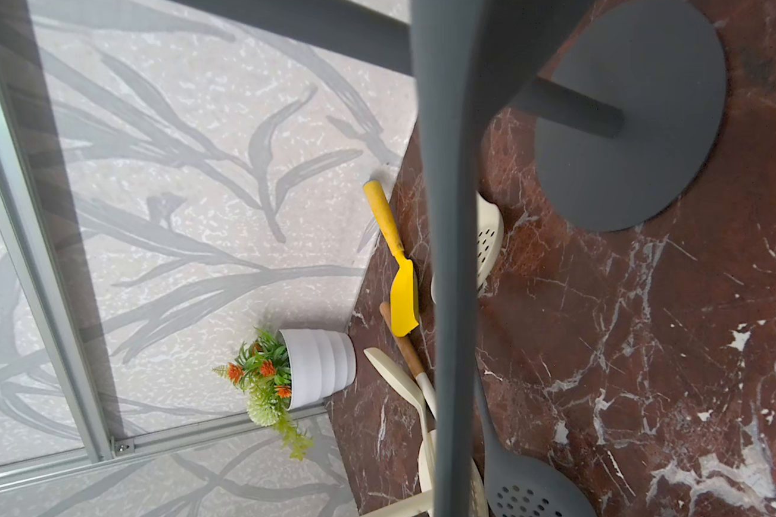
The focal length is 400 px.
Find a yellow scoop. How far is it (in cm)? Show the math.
Position in the image: (402, 298)
Opposite edges: (380, 184), (409, 331)
Apparent size = √((409 − 380)² + (331 − 184)²) = 150 px
Real size ≈ 19.1 cm
Depth = focal length × real size ÷ apparent size = 400 × 19.1 ÷ 150 = 50.9 cm
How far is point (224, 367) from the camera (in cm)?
67.2
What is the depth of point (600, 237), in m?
0.301
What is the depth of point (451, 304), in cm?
6.3
